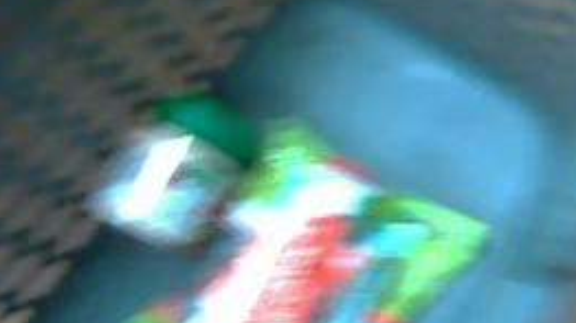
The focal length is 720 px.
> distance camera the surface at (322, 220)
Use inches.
15.4 in.
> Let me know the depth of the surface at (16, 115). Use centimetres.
40.2 cm.
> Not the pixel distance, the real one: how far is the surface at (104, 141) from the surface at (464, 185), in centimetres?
22.0 cm.
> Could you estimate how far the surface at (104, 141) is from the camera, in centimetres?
45.9 cm.
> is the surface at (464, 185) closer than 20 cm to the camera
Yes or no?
No.
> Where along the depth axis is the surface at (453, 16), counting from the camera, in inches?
16.8 in.
